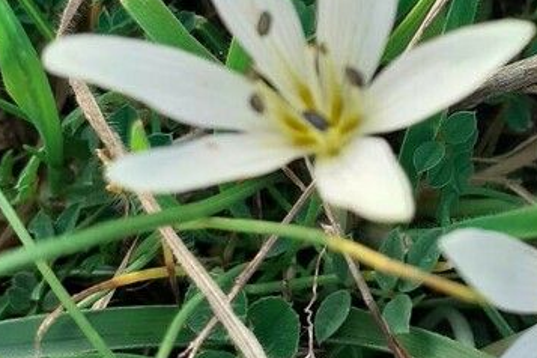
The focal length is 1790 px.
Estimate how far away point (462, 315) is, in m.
0.176
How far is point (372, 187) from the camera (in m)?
0.138
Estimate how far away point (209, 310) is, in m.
0.165
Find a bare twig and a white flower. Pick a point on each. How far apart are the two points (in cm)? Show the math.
Bare twig: at (232, 295), depth: about 16.2 cm
White flower: at (288, 66), depth: about 15.0 cm
Offset in the image plane: about 2.1 cm
Depth offset = 16.2 - 15.0 = 1.2 cm
Distance = sqrt(offset in the image plane^2 + depth offset^2) = sqrt(2.1^2 + 1.2^2) = 2.4 cm
